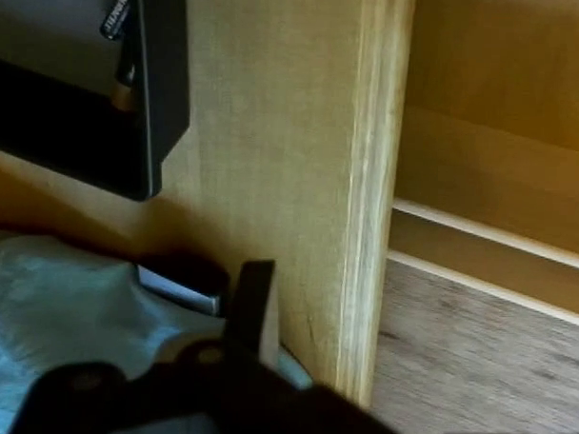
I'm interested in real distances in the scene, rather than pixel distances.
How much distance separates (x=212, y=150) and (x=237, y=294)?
0.741 feet

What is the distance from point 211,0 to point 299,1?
0.044 meters

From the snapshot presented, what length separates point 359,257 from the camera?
0.355m

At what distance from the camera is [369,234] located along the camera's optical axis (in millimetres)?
350

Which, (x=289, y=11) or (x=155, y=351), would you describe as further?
(x=155, y=351)

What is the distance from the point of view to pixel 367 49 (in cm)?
29.0

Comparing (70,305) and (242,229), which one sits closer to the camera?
(242,229)

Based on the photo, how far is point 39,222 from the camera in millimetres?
469

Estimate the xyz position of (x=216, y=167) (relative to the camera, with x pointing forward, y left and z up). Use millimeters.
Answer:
(365, 37, 26)

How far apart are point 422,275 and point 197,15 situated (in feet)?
0.725

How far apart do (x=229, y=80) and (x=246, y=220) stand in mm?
80

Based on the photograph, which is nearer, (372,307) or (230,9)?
(230,9)

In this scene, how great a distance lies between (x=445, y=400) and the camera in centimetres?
50.3

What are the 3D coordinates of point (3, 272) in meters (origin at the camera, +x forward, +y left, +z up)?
(0.437, 0.172, -0.033)

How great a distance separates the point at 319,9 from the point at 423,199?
16.0 centimetres

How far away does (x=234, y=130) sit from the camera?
1.134ft

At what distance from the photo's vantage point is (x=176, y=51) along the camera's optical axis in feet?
1.048

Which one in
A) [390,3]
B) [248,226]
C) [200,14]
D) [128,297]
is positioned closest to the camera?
[390,3]

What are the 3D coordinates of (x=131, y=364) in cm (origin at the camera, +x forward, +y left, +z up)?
(41.1, 9.0, -8.5)

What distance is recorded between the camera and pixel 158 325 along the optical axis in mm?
411

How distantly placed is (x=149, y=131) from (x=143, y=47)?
39 mm

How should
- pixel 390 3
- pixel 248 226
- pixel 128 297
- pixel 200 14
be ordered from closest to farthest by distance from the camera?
pixel 390 3, pixel 200 14, pixel 248 226, pixel 128 297

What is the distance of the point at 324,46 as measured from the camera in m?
0.295
